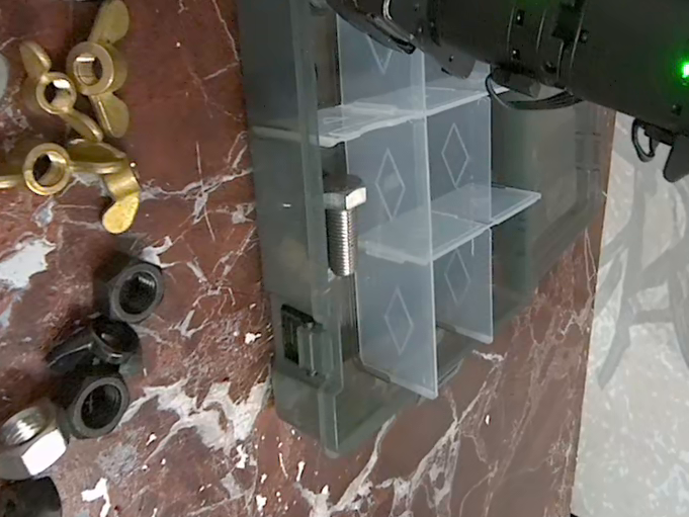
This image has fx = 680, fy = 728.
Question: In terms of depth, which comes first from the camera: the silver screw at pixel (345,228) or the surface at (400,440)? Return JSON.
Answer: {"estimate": "silver screw at pixel (345,228)"}

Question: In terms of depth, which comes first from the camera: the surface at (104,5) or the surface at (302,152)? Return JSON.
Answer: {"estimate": "surface at (104,5)"}

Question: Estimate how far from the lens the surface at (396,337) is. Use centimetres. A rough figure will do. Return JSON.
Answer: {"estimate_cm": 38}

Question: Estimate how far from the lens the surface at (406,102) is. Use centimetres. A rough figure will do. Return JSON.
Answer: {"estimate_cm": 34}

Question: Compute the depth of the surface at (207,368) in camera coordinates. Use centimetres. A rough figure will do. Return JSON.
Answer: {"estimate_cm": 34}

